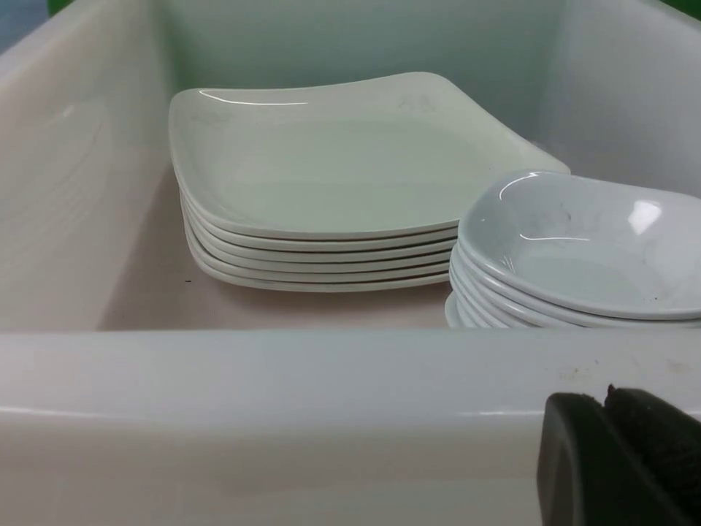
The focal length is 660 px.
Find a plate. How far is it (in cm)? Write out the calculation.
Pixel: (364, 159)
Edges: (176, 172), (533, 145)
Apparent size = √((533 − 176)² + (172 − 145)²) = 358 px
Physical size ≈ 23.5 cm
Depth = focal length × physical size / apparent size = 660 × 23.5 / 358 = 43.3 cm
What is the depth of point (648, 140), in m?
0.41
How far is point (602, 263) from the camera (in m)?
0.33
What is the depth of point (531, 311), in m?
0.27
